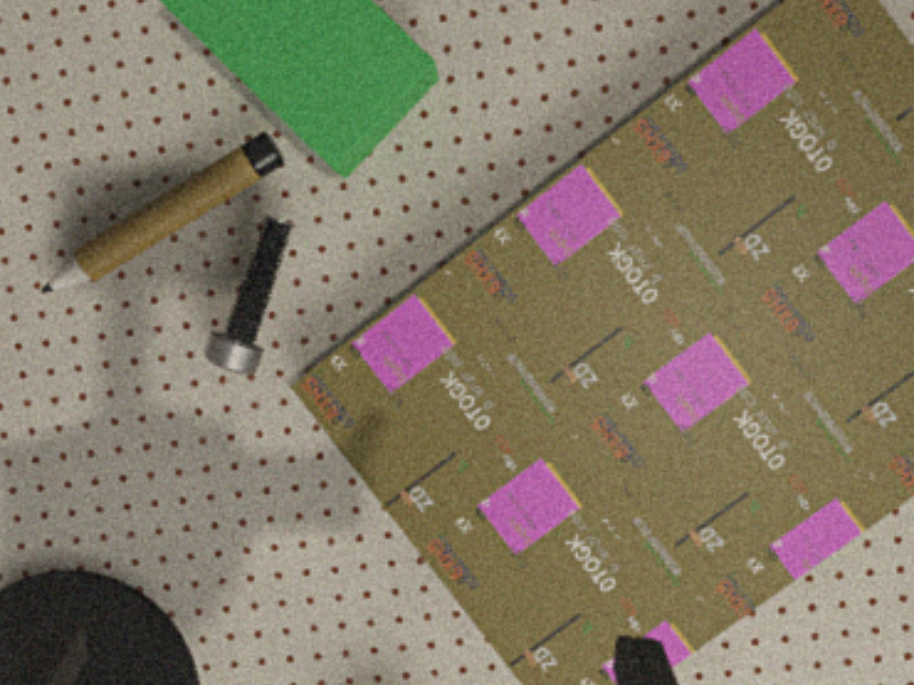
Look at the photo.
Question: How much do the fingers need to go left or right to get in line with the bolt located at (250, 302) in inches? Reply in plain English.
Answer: Estimate: 2.1 inches to the left.

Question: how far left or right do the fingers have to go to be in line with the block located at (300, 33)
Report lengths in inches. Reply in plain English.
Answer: It's 1.3 inches to the left.

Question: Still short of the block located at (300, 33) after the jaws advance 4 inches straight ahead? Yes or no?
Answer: yes

